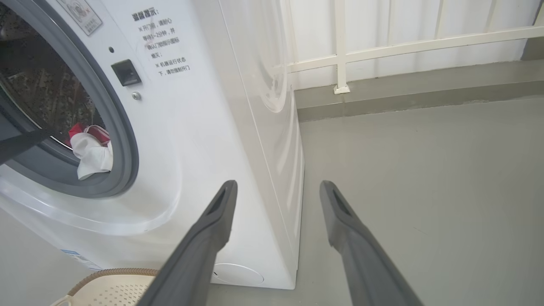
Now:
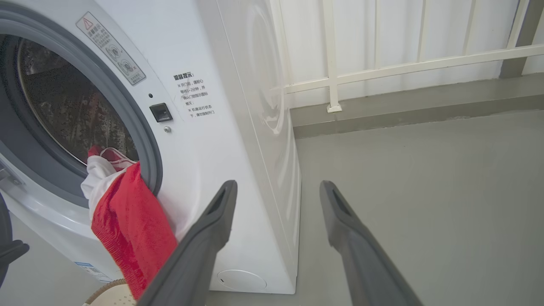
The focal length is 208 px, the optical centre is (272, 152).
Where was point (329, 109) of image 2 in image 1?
[336, 90]
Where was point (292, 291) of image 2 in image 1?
[292, 287]
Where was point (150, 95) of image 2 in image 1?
[111, 49]
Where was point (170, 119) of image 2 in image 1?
[138, 81]
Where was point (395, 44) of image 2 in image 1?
[411, 18]
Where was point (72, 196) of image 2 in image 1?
[42, 178]
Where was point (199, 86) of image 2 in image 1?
[168, 30]
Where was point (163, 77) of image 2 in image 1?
[120, 22]
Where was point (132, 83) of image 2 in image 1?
[88, 33]
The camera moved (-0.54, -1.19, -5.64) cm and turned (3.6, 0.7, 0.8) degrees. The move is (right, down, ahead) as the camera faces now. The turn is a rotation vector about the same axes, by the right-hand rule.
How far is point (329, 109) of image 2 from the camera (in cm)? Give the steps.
In image 1: (336, 90)
Lens distortion: small
Without the rotation = (336, 90) rotated by (-3.6, -0.7, -0.8) degrees = (331, 103)
Disparity in y = 103 - 109 = -6 px, too small to triangulate
Depth ≈ 100.4 cm
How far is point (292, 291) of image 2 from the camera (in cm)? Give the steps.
In image 1: (292, 287)
Lens distortion: small
Without the rotation = (292, 287) rotated by (-3.6, -0.7, -0.8) degrees = (292, 306)
Disparity in y = 306 - 291 = 15 px
Pixels from centre = 306 - 152 = 154 px
Depth = (focal length × move down - pixels from centre × move ahead) / disparity = (208 × (-1.19) - 154 × (-5.64)) / 15 = (-247.52 - (-868.56)) / 15 = 621.04 / 15 = 41.4 cm
